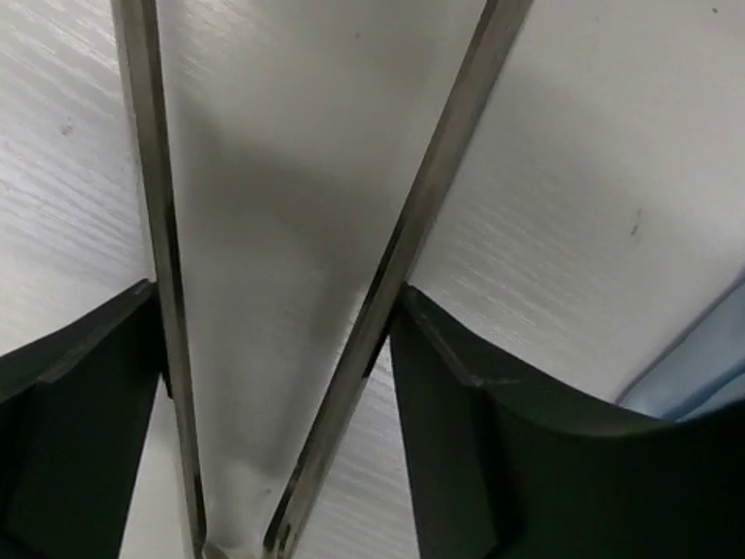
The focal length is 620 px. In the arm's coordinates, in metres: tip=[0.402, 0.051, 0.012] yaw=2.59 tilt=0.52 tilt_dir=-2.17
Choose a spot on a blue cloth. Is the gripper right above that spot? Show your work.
Blue cloth: at (739, 354)
Going straight down, the gripper lands at: (273, 295)
Error right in the picture ≈ 0.109 m
Error up in the picture ≈ -0.009 m
Picture right, in the arm's axes = (cos(yaw), sin(yaw)) = (cos(2.59), sin(2.59)) = (-0.852, 0.524)
Picture up, in the arm's axes = (-sin(yaw), cos(yaw)) = (-0.524, -0.852)
Move = error right × picture right + error up × picture up = 0.109 × (-0.852, 0.524) + (-0.009) × (-0.524, -0.852) = (-0.088, 0.065) m
New position = tip + move = (0.402, 0.051) + (-0.088, 0.065) = (0.314, 0.116) m
Length of the move = √((-0.088)² + 0.065²) = 0.109 m
Lined up (within 0.02 m)? 0.109 ≥ 0.02, so no
